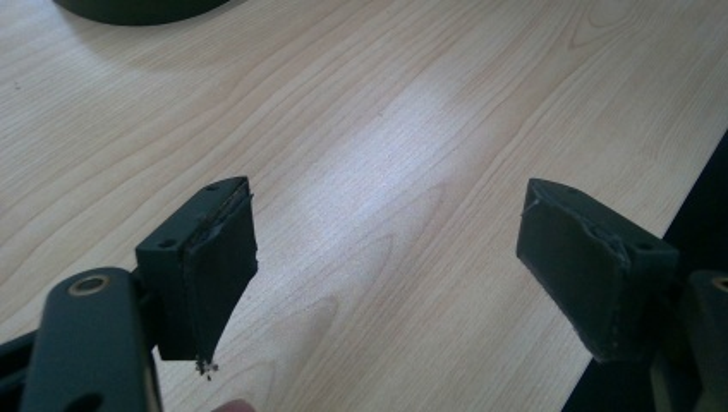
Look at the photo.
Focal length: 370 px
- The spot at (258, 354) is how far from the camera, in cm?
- Estimated at 16 cm.
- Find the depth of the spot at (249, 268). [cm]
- About 11 cm from the camera.
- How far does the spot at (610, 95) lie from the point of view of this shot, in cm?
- It's 23 cm away.
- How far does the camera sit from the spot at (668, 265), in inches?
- I'd estimate 3 in.
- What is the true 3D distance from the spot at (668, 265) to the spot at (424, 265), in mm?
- Close to 112 mm.
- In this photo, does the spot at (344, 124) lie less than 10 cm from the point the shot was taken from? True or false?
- False
